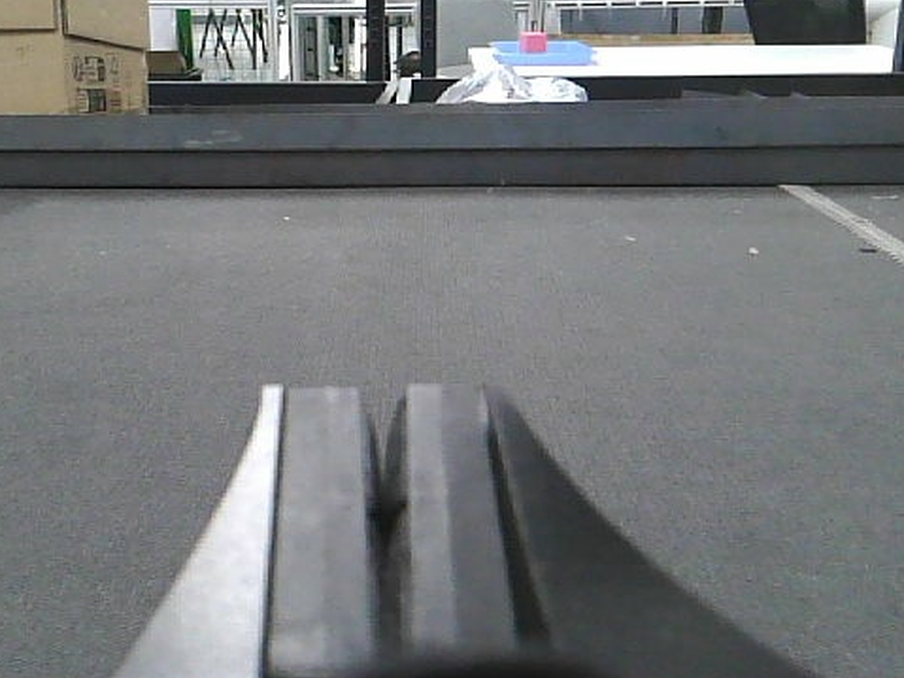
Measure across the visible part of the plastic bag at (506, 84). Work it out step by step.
Actual span ≈ 21.3 cm
Edge pixels: (453, 84), (574, 84)
Span in pixels = 574 - 453 = 121 px
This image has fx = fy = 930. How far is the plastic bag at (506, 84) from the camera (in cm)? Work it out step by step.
Distance = focal length * actual span / span in pixels = 930 * 21.3 / 121 = 163.7 cm
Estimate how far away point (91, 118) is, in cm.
93.4
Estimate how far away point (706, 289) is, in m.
0.650
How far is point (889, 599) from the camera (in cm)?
34.4
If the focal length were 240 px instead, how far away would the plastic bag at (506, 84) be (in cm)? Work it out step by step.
Distance = focal length * actual span / span in pixels = 240 * 21.3 / 121 = 42.2 cm
